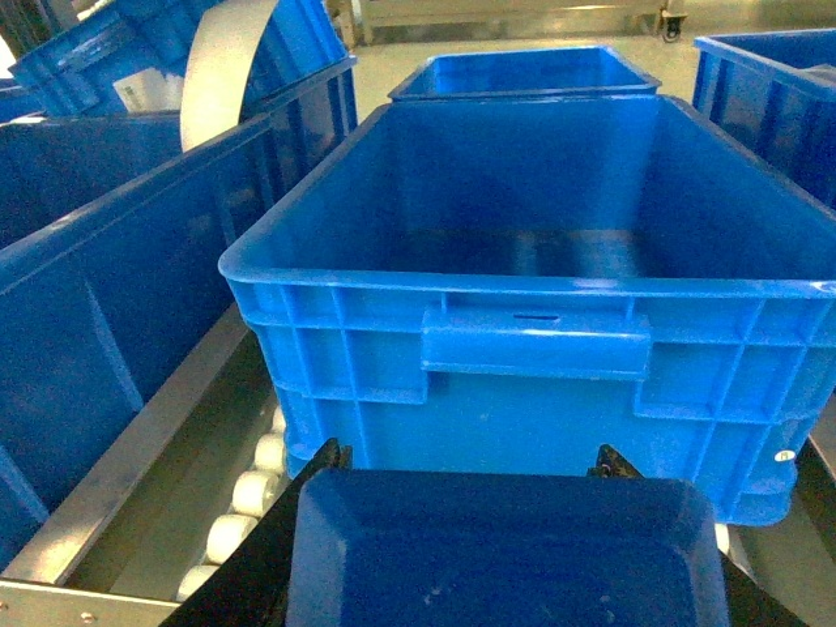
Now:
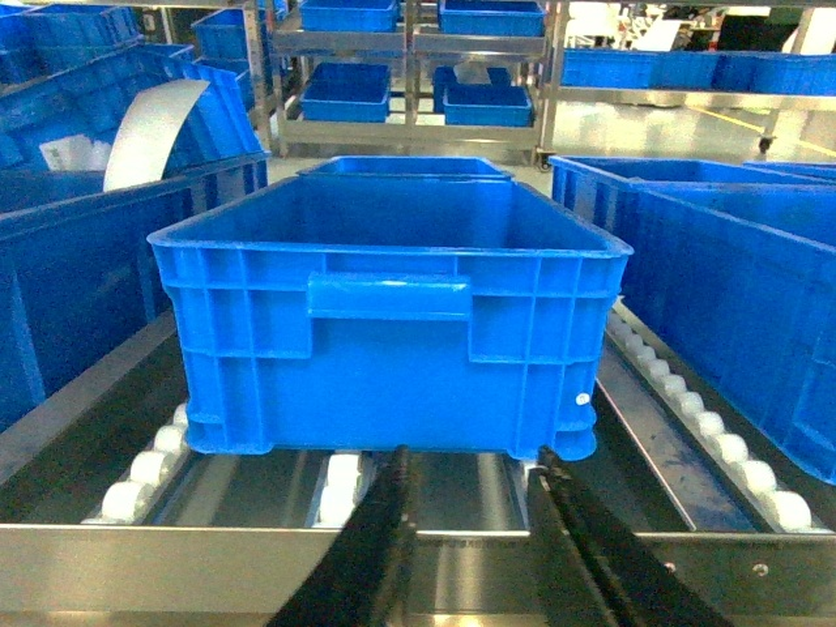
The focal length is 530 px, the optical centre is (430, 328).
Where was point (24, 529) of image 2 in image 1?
[127, 600]
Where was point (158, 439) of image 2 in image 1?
[258, 453]
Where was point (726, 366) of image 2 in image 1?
out of view
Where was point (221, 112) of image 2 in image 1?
[298, 17]
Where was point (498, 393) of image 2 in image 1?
[667, 448]
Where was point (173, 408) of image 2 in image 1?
[269, 405]
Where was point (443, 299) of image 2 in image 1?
[610, 355]
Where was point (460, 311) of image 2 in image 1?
[633, 369]
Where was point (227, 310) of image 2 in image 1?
[322, 344]
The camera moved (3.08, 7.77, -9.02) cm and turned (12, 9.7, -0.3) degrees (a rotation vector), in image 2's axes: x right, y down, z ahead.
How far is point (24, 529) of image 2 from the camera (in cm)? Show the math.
Match in image 1: (127, 600)
Lens distortion: small
Corrected for the turn = (127, 600) rotated by (-12, -9.7, 0.3) degrees = (-74, 812)
Disparity in y = 812 - 529 = 283 px
Pixels from centre = 812 - 328 = 484 px
Depth = (focal length * move down - pixels from centre * move ahead) / disparity = (530 * 7.77 - 484 * (-9.02)) / 283 = (4118.1 - (-4365.68)) / 283 = 8483.78 / 283 = 30.0 cm
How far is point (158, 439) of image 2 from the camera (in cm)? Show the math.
Match in image 1: (258, 453)
Lens distortion: small
Corrected for the turn = (258, 453) rotated by (-12, -9.7, 0.3) degrees = (132, 593)
Disparity in y = 593 - 439 = 154 px
Pixels from centre = 593 - 328 = 265 px
Depth = (focal length * move down - pixels from centre * move ahead) / disparity = (530 * 7.77 - 265 * (-9.02)) / 154 = (4118.1 - (-2390.3)) / 154 = 6508.4 / 154 = 42.3 cm
